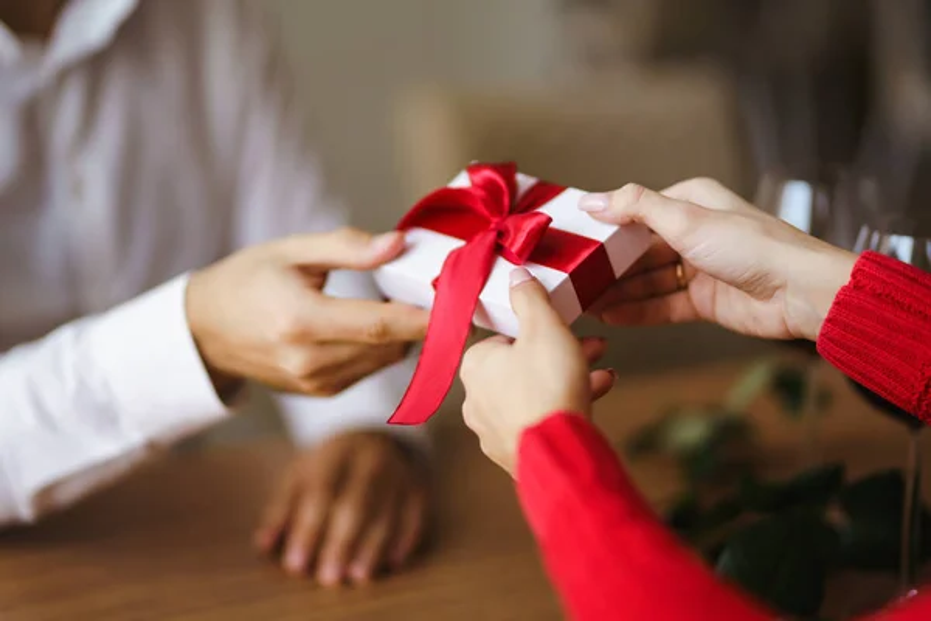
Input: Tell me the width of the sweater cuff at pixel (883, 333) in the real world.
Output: To fit around the sweater cuff at pixel (883, 333), the fingers should spread 7.0 centimetres.
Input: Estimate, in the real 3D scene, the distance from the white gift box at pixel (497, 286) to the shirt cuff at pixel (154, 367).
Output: As the crow flies, the white gift box at pixel (497, 286) to the shirt cuff at pixel (154, 367) is 22.2 centimetres.
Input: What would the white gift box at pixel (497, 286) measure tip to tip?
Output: The maximum extent of the white gift box at pixel (497, 286) is roughly 12.9 centimetres.
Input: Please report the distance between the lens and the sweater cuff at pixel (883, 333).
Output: Seen from the camera, the sweater cuff at pixel (883, 333) lies at a depth of 61.5 centimetres.
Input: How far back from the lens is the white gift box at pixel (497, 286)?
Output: The estimated depth of the white gift box at pixel (497, 286) from the camera is 62.4 centimetres.
